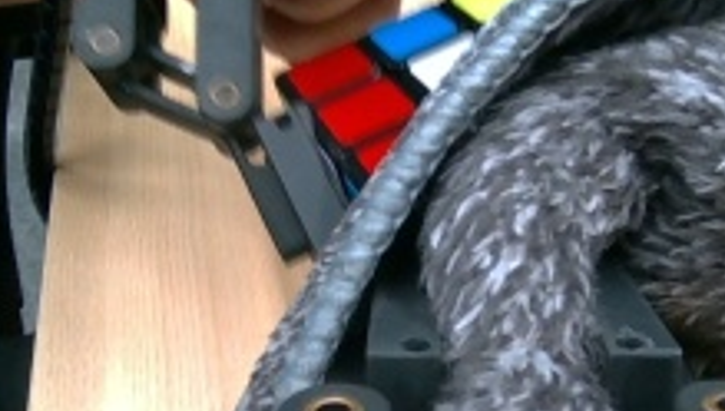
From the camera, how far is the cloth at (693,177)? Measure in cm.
8.1 centimeters
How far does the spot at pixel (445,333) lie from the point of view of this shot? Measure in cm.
7.8 centimeters
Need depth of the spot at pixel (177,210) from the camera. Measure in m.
0.297 meters
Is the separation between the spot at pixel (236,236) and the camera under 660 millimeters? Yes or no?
Yes
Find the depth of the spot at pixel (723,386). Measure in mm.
69 millimeters
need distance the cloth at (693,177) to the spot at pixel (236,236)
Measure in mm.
221 millimeters
